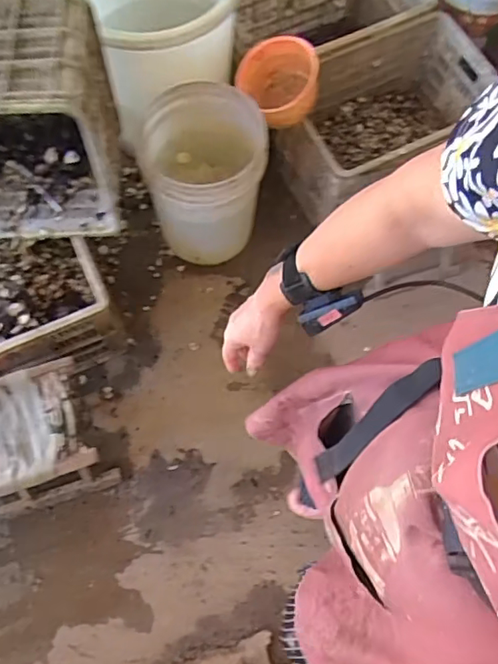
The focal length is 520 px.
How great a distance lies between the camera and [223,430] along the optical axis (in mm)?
1403

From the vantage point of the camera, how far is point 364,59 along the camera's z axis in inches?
58.58

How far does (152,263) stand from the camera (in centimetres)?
160.0

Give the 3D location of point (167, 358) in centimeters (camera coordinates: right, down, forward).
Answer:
(-24.1, 8.9, 148.1)

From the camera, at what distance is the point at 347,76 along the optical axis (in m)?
1.498

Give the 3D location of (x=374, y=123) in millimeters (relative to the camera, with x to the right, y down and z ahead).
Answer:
(360, -597, 1626)

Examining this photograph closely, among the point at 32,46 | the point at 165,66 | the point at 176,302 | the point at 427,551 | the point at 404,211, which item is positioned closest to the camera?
the point at 427,551

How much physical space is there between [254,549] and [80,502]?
0.469 metres

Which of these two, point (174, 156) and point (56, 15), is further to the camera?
point (174, 156)

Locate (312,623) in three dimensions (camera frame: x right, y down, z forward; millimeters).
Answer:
(81, 386, 652)

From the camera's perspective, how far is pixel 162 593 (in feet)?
4.052

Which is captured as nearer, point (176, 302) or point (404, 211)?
point (404, 211)

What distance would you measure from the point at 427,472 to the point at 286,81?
126.7 centimetres

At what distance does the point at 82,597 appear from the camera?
1.223m

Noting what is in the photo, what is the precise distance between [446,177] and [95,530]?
1232 millimetres

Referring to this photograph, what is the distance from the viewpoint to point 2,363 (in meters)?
1.258

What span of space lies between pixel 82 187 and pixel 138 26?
785 mm

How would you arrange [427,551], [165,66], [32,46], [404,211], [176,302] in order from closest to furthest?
[427,551] < [404,211] < [32,46] < [165,66] < [176,302]

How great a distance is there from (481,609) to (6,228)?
1.240 meters

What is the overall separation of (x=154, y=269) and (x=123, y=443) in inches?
21.14

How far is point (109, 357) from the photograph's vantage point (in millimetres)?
1449

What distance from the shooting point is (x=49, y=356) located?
51.03 inches

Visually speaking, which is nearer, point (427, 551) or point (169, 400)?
point (427, 551)
